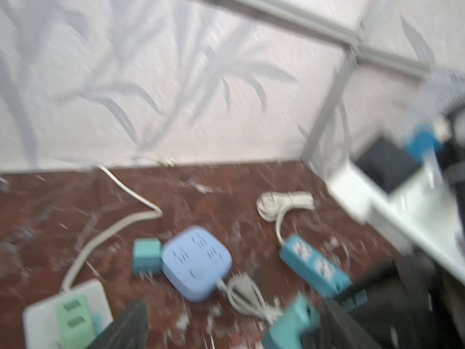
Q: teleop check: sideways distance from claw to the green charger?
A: Left 0.150 metres.
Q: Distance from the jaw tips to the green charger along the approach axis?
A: 0.073 metres.
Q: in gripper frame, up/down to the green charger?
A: Down 0.134 metres.
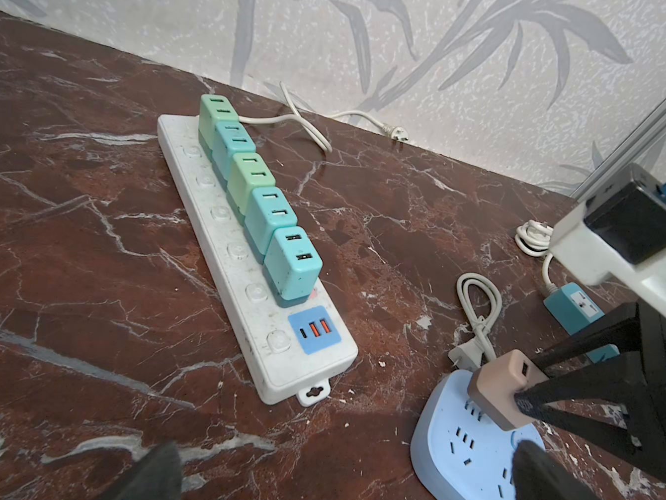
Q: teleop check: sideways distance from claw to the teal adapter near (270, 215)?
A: Left 0.055 metres.
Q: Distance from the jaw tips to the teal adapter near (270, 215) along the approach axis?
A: 0.185 metres.
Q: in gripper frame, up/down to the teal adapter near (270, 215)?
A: Up 0.009 metres.
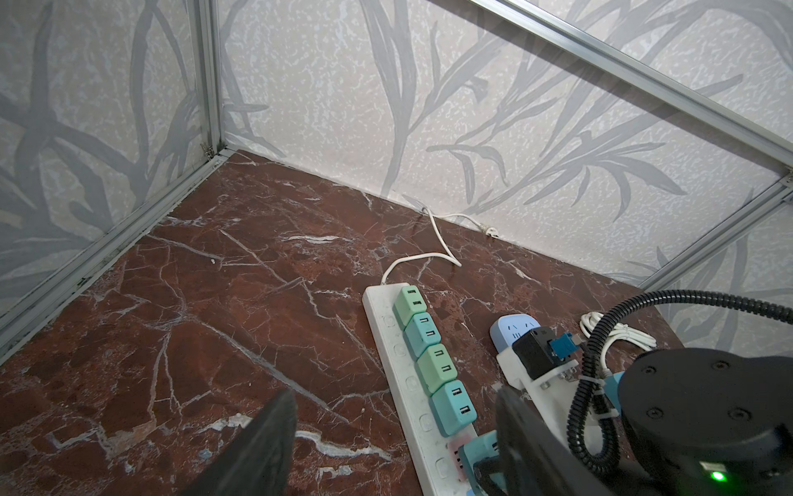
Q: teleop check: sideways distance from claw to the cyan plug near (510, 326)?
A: Right 0.201 metres.
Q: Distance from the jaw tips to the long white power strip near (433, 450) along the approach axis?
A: 0.117 metres.
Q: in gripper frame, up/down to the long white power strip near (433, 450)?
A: Down 0.234 metres.
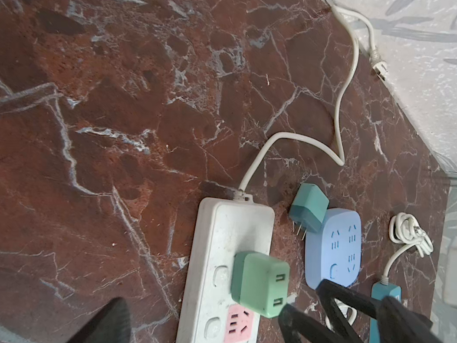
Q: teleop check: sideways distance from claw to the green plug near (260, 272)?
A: Right 0.007 metres.
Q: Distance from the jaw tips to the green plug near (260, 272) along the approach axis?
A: 0.117 metres.
